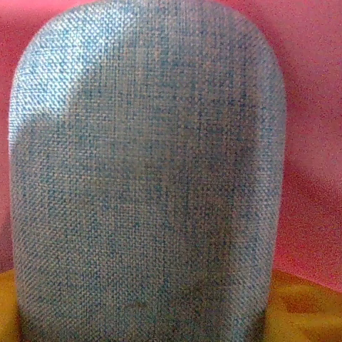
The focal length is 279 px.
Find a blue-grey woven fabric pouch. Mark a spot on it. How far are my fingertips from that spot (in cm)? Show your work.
Where the fingertips would meet: pixel (136, 276), depth ≈ 9.3 cm
Blue-grey woven fabric pouch: pixel (145, 179), depth ≈ 5.9 cm
Ahead = object depth - fingertip depth = 5.9 - 9.3 = -3.4 cm
Right of the fingertips ≈ 0.1 cm
Down from the fingertips ≈ -3.4 cm
Total distance = sqrt(ahead^2 + right^2 + down^2) = sqrt((-3.4)^2 + 0.1^2 + (-3.4)^2) = 4.8 cm
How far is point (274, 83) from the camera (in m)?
0.06
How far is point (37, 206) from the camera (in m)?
0.06
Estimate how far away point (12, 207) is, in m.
0.07
